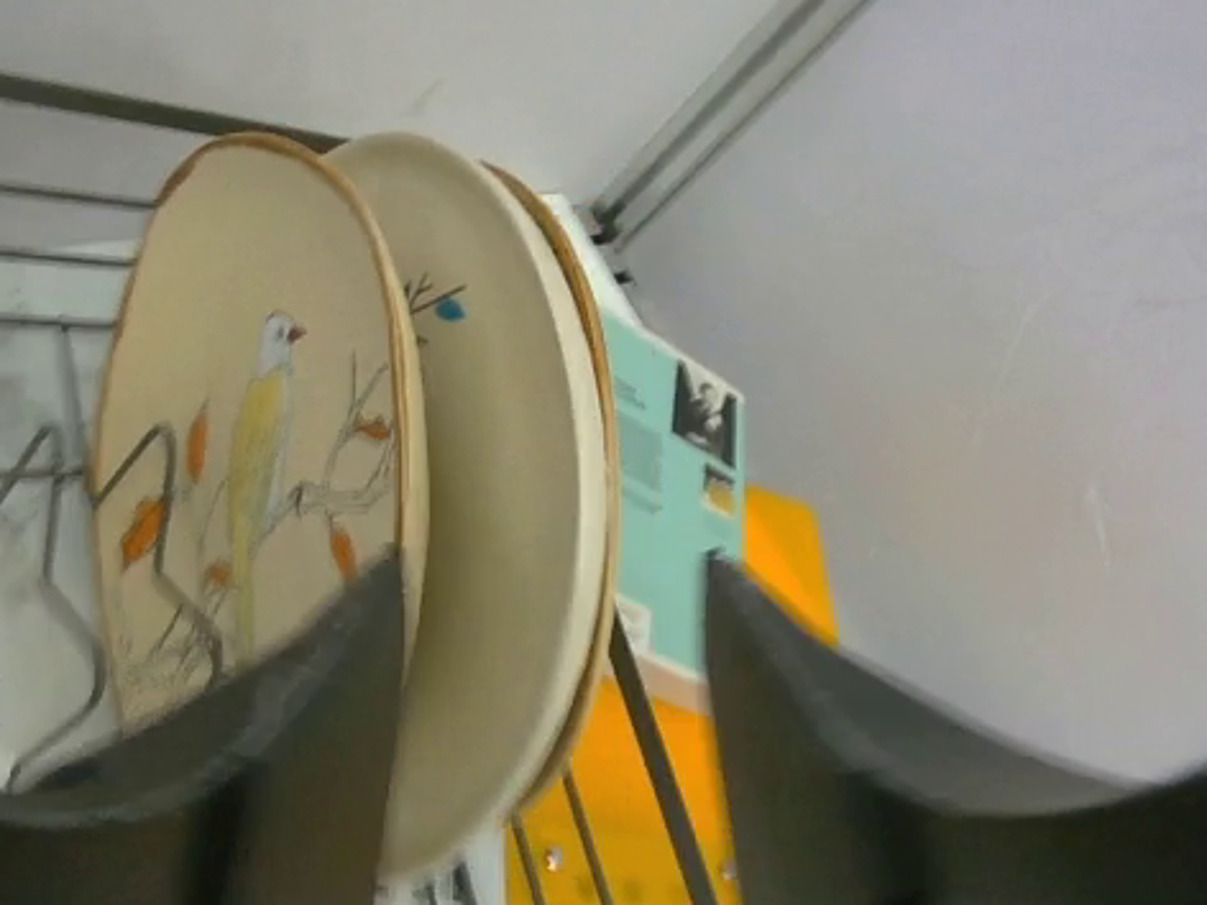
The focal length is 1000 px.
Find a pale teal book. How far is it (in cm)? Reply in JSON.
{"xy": [684, 420], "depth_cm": 53.4}
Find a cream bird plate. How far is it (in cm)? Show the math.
Pixel: (512, 402)
Edge pixels: (454, 154), (506, 814)
Size in the image = sqrt((506 - 454)**2 + (814 - 154)**2) = 662 px
Actual size ~ 15.8 cm
Depth = focal length * actual size / size in the image = 1000 * 15.8 / 662 = 23.9 cm
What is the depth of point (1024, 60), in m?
0.48
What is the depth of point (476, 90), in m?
0.47
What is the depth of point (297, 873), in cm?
8.4
